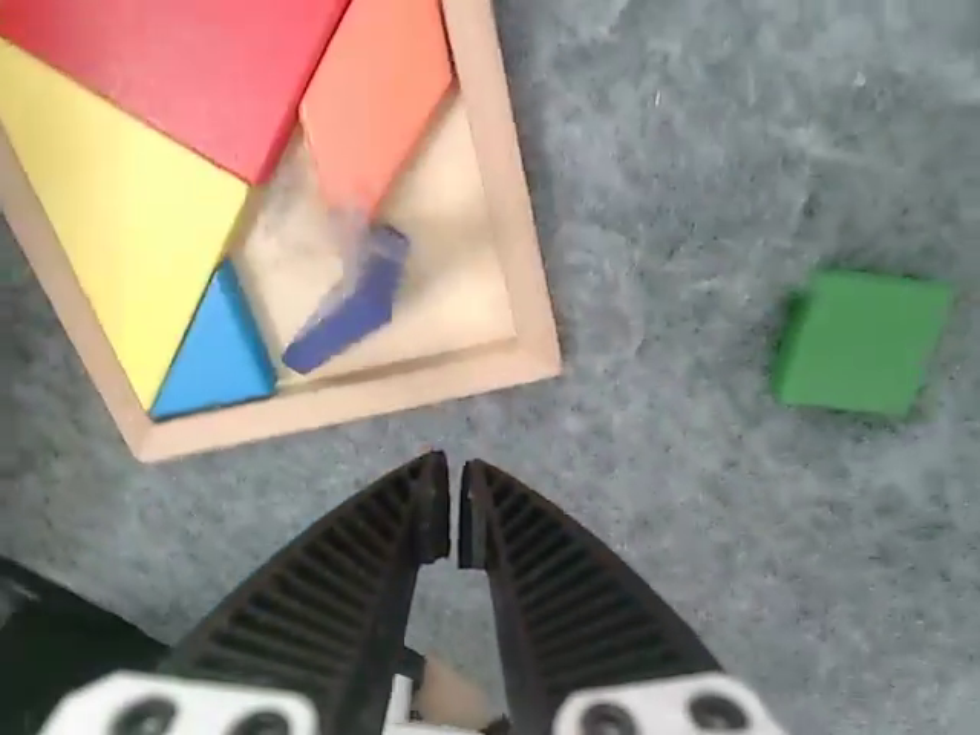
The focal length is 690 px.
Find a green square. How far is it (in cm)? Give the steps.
Position in the image: (858, 342)
Endpoints: (851, 411), (869, 273)
Apparent size = √((869 − 851)² + (411 − 273)²) = 139 px
Actual size ≈ 3.8 cm
Distance from the camera = focal length × actual size / apparent size = 690 × 3.8 / 139 = 18.9 cm
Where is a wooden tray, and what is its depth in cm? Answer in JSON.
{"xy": [509, 230], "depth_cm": 17.3}
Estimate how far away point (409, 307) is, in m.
0.187
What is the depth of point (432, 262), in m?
0.181
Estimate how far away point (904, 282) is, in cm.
17.4
